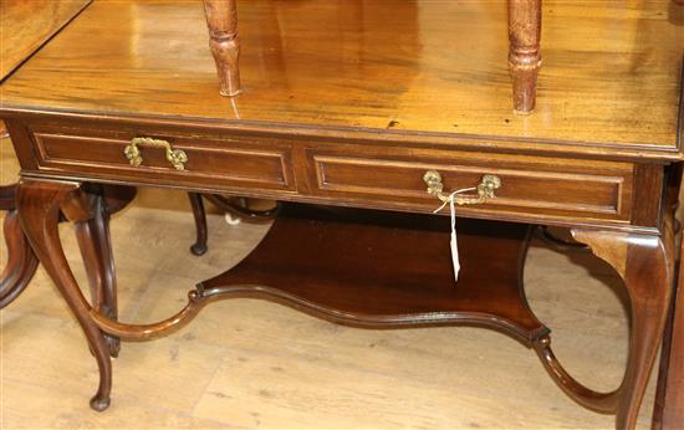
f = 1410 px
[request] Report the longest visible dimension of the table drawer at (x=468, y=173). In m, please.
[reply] Roughly 0.438 m
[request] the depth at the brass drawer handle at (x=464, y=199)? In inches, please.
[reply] Roughly 76.6 in
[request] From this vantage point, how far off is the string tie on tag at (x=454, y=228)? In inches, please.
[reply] Roughly 78.8 in
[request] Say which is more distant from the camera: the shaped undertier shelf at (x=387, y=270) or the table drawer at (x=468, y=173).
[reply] The shaped undertier shelf
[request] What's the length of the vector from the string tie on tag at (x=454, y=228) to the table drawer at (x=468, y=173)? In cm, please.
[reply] Roughly 10.8 cm
